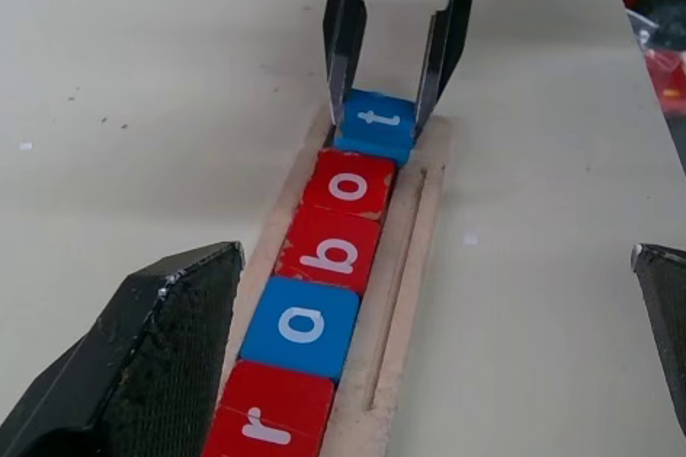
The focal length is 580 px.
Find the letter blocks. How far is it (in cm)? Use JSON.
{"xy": [320, 294], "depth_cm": 19.0}
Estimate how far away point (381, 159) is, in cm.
23.4
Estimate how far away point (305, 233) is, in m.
0.206
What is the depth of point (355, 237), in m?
0.206
